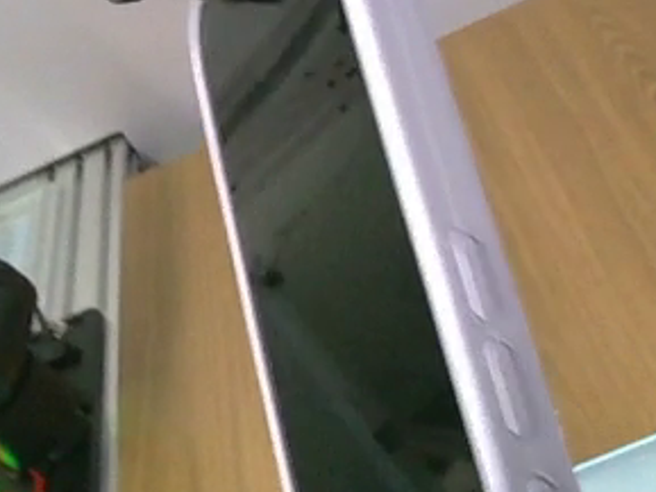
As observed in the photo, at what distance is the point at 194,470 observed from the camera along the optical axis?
0.54m

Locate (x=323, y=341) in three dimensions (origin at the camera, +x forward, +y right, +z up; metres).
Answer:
(0.144, -0.001, -0.015)

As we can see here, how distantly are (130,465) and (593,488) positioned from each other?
0.28 m

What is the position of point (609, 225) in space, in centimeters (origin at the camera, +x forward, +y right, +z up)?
(52.8, 17.0, 1.2)

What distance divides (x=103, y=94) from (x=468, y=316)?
0.73 m

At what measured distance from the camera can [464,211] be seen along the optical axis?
110 millimetres

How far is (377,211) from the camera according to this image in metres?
0.12

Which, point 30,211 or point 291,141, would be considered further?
point 30,211

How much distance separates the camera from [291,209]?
0.493ft

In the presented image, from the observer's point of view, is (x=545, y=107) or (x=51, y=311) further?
(x=51, y=311)

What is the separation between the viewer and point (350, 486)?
140mm

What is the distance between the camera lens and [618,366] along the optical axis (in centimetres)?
46.6

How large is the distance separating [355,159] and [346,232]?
11mm

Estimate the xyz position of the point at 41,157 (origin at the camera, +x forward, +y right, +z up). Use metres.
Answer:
(0.826, -0.263, 0.082)

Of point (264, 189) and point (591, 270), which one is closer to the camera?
point (264, 189)

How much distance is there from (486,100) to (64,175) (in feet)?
1.30

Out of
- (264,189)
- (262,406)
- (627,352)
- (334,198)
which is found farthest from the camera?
(262,406)

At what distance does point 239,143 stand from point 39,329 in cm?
52.6

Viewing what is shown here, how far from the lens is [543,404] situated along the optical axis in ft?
0.34

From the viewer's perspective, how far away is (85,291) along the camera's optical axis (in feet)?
2.27

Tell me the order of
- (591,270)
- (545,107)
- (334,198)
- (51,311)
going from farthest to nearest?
(51,311), (545,107), (591,270), (334,198)

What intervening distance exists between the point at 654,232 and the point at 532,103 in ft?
0.51

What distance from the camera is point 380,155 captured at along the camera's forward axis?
117 mm
